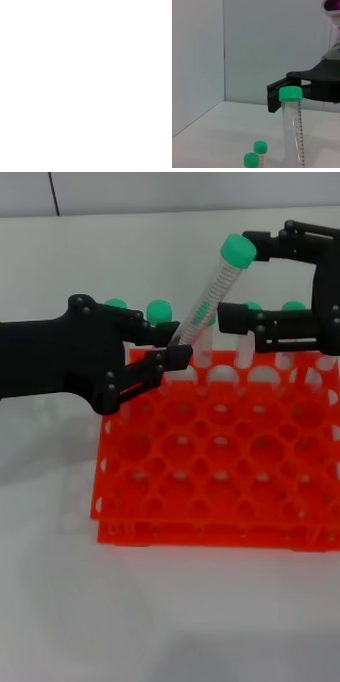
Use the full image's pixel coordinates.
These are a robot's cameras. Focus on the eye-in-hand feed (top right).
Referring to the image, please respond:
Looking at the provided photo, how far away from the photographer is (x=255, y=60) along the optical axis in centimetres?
84.9

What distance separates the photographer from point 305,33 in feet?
2.574

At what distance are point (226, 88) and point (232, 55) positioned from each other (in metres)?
0.145

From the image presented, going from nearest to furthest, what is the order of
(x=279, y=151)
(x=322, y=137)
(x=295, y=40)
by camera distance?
(x=279, y=151)
(x=322, y=137)
(x=295, y=40)

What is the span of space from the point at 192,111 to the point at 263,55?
1.145 ft

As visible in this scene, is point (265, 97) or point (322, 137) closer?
point (322, 137)

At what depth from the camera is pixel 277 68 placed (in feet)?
2.749

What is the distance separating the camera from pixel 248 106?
83.9 centimetres

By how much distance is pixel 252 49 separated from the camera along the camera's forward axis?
33.13 inches

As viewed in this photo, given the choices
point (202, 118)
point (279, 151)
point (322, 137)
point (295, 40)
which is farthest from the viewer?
point (295, 40)

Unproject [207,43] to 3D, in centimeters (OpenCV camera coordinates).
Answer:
(-16.4, -13.5, 71.2)

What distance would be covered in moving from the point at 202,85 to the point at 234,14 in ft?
1.032

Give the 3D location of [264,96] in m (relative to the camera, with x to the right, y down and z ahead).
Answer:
(0.037, 0.052, 0.877)

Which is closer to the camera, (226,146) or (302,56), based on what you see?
(226,146)

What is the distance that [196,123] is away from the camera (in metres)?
0.664

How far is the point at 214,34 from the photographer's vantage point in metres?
0.757

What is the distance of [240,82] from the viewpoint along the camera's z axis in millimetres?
886

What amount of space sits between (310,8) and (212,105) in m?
0.498

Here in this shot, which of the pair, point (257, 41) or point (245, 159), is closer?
point (245, 159)

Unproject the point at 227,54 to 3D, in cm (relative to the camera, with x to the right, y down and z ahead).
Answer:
(-11.7, -12.2, 87.0)

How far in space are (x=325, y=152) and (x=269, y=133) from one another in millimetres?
158

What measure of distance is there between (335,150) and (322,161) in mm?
71

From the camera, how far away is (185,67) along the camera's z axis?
59.4 centimetres
